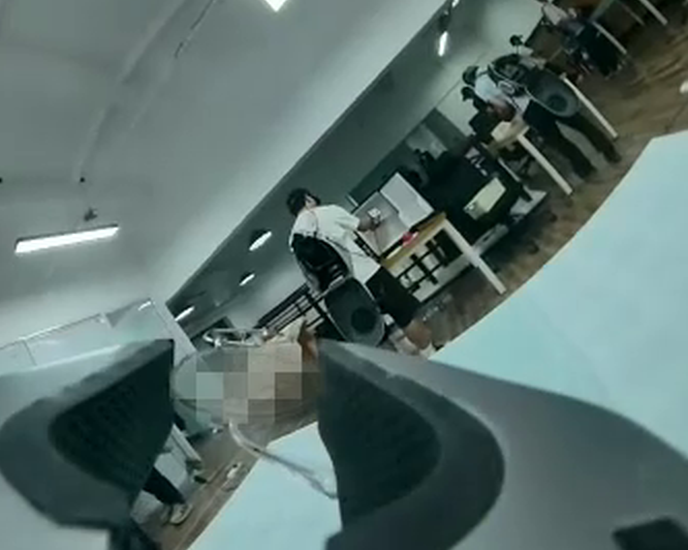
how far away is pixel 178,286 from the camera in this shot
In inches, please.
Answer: 169.8 inches.
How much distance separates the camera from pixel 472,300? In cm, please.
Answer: 280.6 centimetres.
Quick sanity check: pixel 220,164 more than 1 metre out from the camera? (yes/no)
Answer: Yes.
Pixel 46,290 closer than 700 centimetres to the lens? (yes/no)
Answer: Yes.
